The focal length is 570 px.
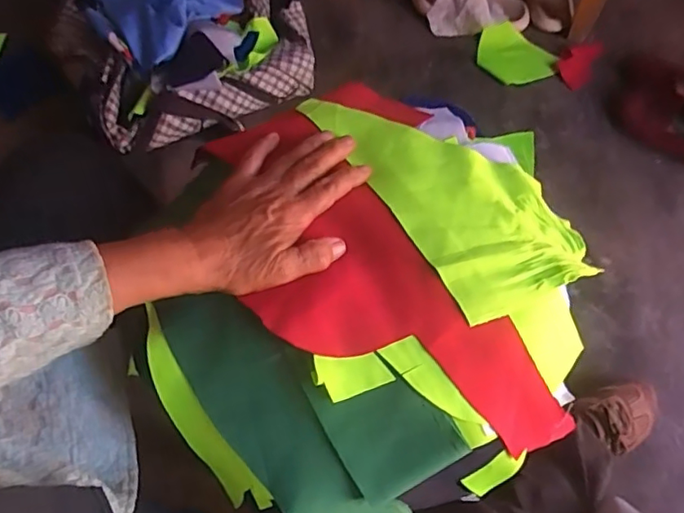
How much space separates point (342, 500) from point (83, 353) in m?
0.238

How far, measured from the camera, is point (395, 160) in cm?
46.6

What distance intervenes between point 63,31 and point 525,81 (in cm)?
85.5

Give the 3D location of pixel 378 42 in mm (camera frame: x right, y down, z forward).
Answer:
(72, -415, 1122)

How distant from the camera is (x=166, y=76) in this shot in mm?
950

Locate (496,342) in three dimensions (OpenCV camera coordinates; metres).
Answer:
(0.113, 0.063, 0.412)

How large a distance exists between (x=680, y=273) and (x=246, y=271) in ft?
2.582

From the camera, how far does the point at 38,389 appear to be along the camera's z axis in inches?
17.36

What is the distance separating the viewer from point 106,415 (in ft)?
1.491

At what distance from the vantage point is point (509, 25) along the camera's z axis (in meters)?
1.072

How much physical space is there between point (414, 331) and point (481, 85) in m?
0.783

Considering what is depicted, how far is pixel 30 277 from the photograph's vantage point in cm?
35.2

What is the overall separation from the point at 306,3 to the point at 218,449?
3.079 feet

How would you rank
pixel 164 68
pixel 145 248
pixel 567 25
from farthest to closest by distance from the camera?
pixel 567 25 → pixel 164 68 → pixel 145 248

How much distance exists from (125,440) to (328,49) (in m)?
0.882

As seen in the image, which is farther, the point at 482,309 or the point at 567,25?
the point at 567,25

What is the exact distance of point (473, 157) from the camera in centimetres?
47.2

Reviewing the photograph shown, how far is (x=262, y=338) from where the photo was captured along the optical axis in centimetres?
40.8

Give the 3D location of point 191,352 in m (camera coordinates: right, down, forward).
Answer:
(-0.110, 0.070, 0.414)

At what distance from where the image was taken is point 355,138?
477 millimetres

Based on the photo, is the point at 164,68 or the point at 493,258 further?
the point at 164,68

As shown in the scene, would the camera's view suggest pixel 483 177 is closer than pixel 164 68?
Yes

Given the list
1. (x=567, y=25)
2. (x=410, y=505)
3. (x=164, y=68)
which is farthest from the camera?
(x=567, y=25)
